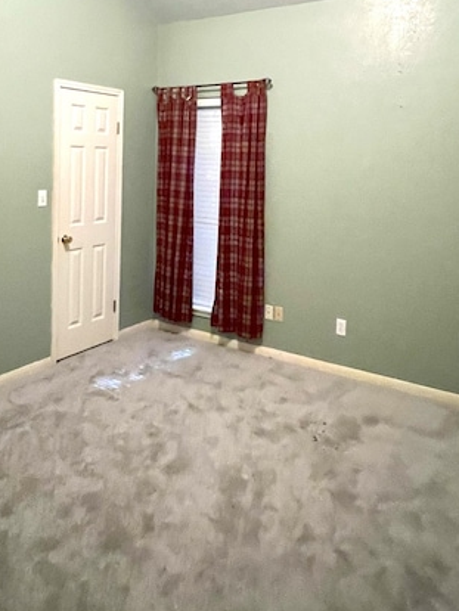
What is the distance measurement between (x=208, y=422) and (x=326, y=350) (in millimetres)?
1165

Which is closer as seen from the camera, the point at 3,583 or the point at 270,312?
the point at 3,583

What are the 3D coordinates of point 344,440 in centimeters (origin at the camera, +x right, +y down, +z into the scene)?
(59, 65, 305)

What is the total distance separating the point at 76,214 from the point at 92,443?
5.26 ft

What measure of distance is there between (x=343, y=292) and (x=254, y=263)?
2.20 ft

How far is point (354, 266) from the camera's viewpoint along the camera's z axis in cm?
367

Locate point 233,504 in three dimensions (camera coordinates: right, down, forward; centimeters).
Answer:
(0, 79, 249)

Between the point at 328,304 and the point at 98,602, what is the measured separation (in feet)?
7.84

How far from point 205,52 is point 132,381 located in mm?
2533

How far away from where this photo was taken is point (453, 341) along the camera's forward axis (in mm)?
3447

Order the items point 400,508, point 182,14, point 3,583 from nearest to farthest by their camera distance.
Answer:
point 3,583 → point 400,508 → point 182,14

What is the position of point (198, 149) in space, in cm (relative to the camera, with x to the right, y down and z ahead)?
(-26, -130, 410)

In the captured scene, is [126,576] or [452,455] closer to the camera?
[126,576]

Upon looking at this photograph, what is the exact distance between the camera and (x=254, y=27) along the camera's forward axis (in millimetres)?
3569

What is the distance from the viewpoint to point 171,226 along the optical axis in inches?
168

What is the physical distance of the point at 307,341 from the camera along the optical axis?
13.1ft

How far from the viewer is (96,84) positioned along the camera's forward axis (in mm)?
3527

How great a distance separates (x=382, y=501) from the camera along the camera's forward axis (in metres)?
2.58

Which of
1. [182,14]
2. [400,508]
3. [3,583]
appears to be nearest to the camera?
[3,583]

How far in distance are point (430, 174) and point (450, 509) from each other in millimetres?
1836

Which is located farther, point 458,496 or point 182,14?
point 182,14

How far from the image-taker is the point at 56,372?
367 cm

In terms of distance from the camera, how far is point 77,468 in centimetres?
266
